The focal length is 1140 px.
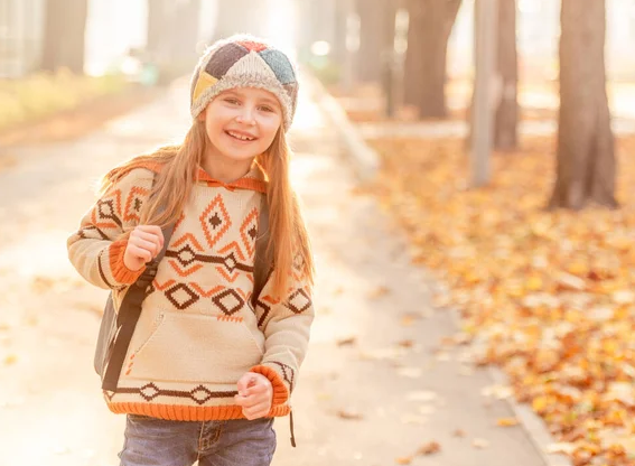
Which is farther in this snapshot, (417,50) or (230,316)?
(417,50)

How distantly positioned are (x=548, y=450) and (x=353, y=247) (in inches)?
234

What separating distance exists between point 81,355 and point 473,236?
17.6 ft

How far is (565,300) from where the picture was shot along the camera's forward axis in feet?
27.6

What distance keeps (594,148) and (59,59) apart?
24704mm

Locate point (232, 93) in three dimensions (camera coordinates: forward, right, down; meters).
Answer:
(3.30, -0.25, -0.40)

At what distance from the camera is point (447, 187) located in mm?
15274

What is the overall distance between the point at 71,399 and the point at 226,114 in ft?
10.6

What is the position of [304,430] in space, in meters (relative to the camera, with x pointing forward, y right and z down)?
(5.71, -0.07, 0.99)

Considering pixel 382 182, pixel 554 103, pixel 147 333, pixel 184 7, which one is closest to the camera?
pixel 147 333

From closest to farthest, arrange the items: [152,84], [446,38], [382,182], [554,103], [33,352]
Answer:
[33,352]
[382,182]
[446,38]
[554,103]
[152,84]

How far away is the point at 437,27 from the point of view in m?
25.4

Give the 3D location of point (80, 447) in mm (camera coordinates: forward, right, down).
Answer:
(5294, -1104, 997)

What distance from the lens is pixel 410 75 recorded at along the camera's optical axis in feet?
96.1

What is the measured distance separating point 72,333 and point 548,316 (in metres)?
3.26

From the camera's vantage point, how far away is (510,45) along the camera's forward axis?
59.3 ft

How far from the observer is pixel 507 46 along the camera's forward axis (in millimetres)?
18083

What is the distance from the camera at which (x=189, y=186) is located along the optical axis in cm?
322

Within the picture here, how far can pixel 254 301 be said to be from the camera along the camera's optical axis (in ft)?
10.9

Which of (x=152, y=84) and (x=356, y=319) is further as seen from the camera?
(x=152, y=84)

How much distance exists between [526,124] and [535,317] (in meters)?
17.5

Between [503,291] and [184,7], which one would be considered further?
[184,7]

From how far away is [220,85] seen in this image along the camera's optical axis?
325 centimetres
